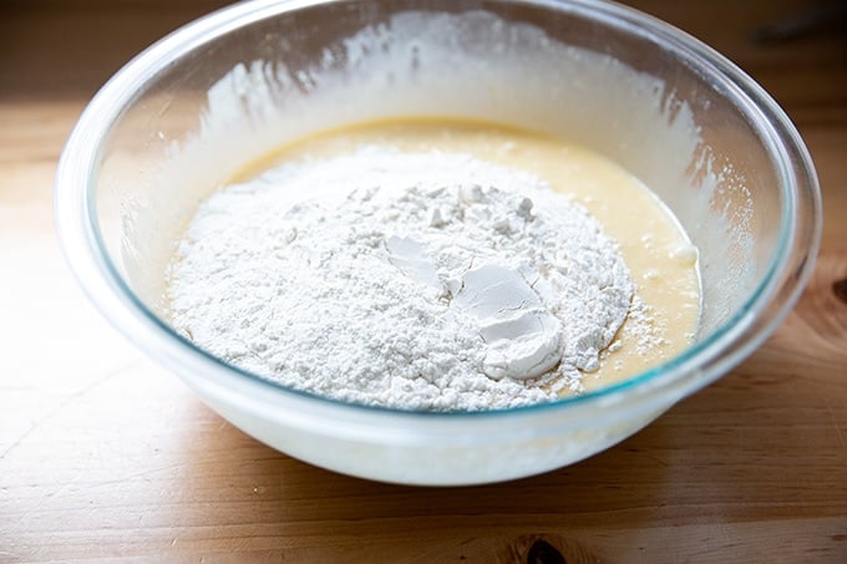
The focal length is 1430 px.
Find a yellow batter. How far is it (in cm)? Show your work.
Location: (582, 182)
Edge pixels: (335, 130), (698, 298)
Apparent size = √((698 - 335)² + (298 - 130)²) = 400 px
True size ≈ 14.1 cm
Depth = focal length · true size / apparent size = 1430 · 14.1 / 400 = 50.4 cm
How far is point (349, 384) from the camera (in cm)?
41.1
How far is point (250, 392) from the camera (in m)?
0.376
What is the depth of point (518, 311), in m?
0.436
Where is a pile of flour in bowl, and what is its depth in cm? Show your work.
Location: (400, 280)
Edge pixels: (172, 265), (632, 295)
Apparent size = √((632 - 172)² + (295 - 265)²) = 461 px
True size ≈ 14.4 cm
Depth = focal length · true size / apparent size = 1430 · 14.4 / 461 = 44.7 cm
